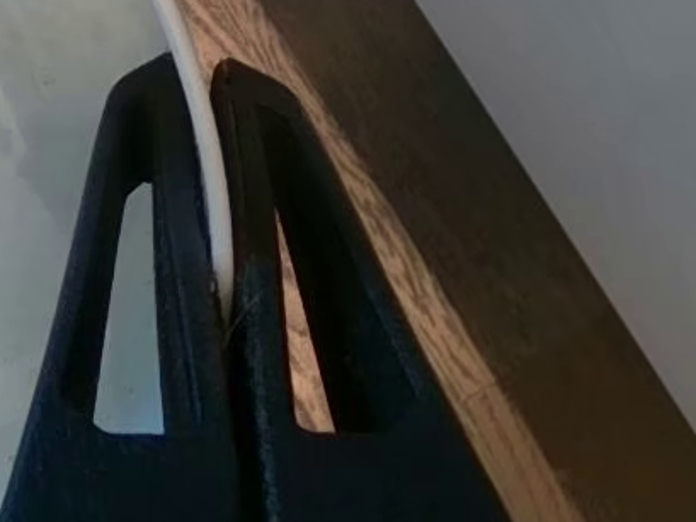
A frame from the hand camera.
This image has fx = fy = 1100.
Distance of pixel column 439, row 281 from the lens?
0.720 m

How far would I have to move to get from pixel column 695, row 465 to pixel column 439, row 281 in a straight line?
0.191 m

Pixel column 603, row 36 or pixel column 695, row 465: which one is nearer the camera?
pixel column 603, row 36

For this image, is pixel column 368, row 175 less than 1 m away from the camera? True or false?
true

